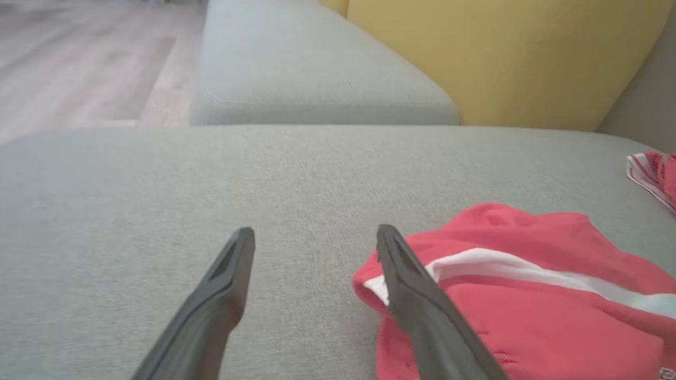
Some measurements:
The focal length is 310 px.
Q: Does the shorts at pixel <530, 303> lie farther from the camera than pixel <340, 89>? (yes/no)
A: no
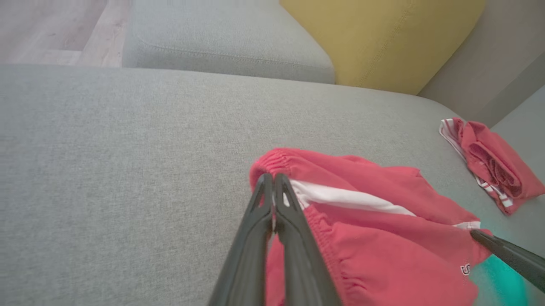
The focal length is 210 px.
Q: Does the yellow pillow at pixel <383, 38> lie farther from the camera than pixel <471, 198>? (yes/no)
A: yes
